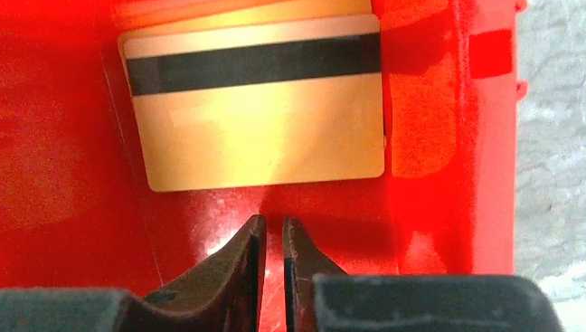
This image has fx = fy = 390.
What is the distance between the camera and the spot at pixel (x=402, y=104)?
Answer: Around 4.6 in
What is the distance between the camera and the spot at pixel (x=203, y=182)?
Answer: Around 5.7 in
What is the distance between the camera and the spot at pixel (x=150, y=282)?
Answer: Around 6.0 in
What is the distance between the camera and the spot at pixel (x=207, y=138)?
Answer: Around 5.5 in
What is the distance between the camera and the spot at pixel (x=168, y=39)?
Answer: Around 5.2 in
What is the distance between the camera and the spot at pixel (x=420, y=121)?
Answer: Around 4.0 in
